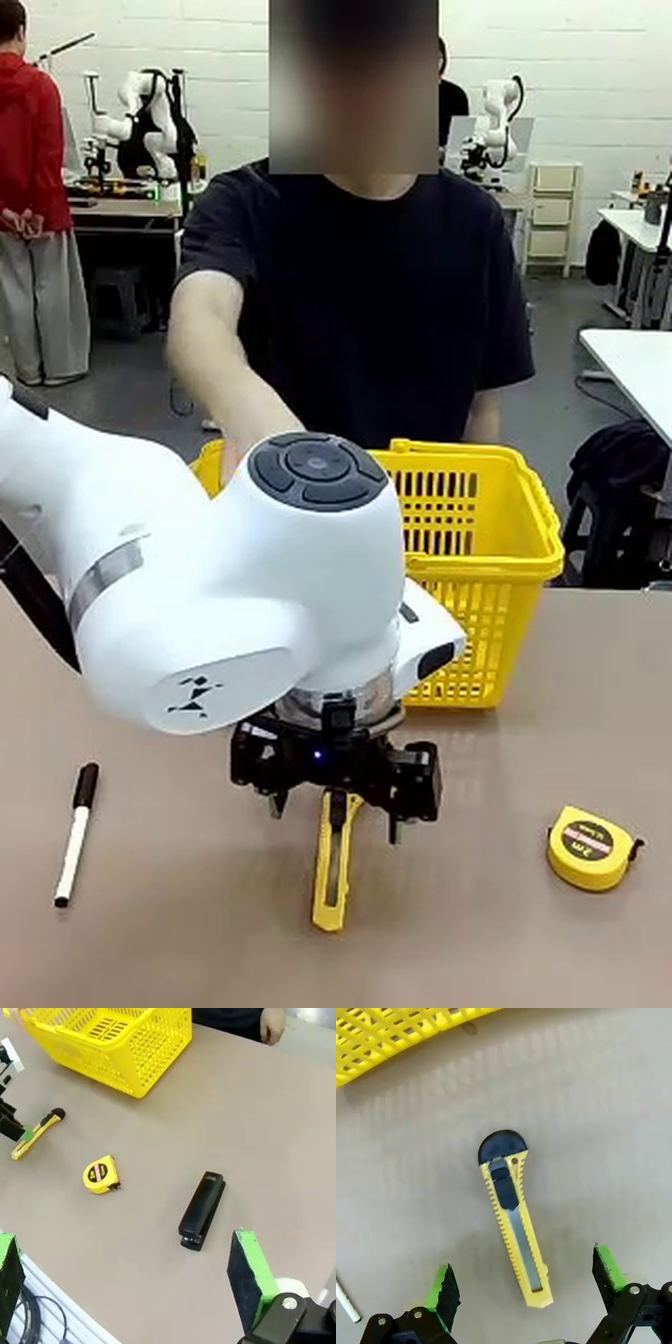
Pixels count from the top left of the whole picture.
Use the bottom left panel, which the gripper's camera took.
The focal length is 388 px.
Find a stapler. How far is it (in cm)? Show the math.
Location: (202, 1210)
Edges: (186, 1247), (215, 1172)
Apparent span = sqrt((215 - 186)**2 + (1247 - 1172)**2) = 80 px
Real span ~ 12.1 cm
Distance = focal length * real span / apparent span = 388 * 12.1 / 80 = 58.7 cm
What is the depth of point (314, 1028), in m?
1.928
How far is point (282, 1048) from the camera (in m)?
1.925
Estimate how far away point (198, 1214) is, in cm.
54.5
